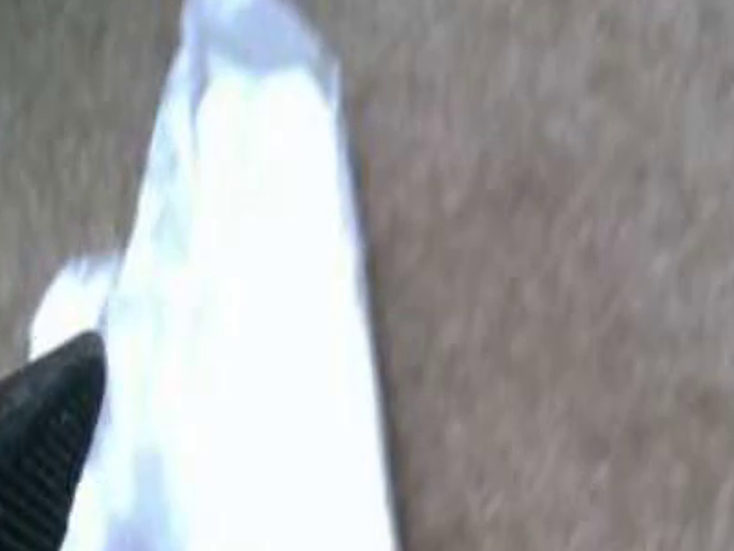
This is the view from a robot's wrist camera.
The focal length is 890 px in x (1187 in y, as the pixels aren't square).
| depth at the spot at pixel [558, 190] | 6.4in |
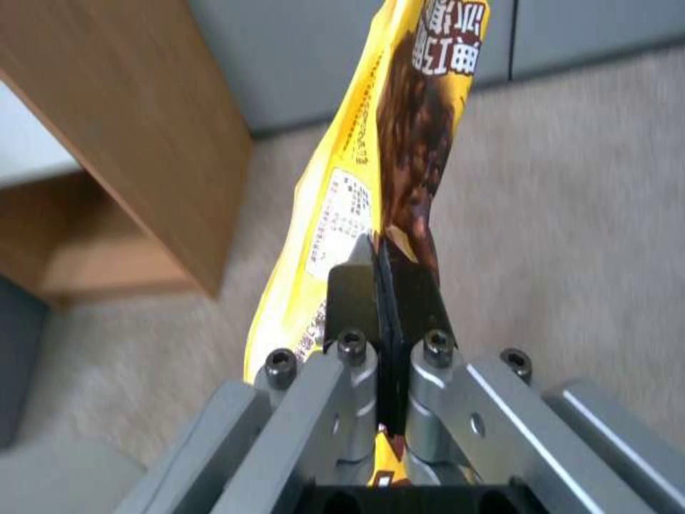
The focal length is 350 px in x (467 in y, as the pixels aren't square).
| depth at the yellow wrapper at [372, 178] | 5.4in |
